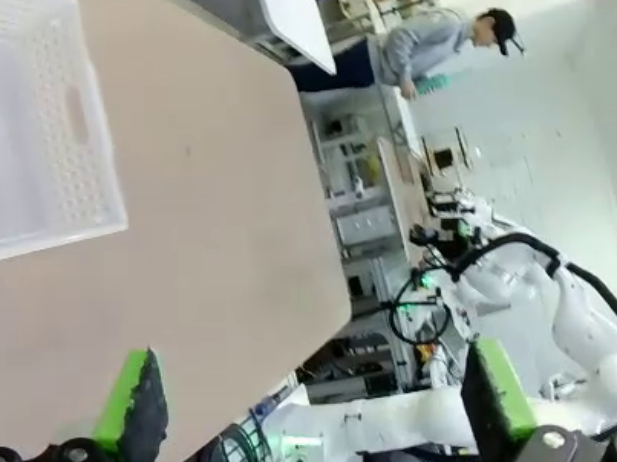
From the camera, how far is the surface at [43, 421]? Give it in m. 0.39
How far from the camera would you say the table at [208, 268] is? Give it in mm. 685
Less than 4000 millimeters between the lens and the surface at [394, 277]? yes
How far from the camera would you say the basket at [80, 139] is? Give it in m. 0.44
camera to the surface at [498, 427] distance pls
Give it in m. 0.11
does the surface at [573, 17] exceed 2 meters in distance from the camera yes
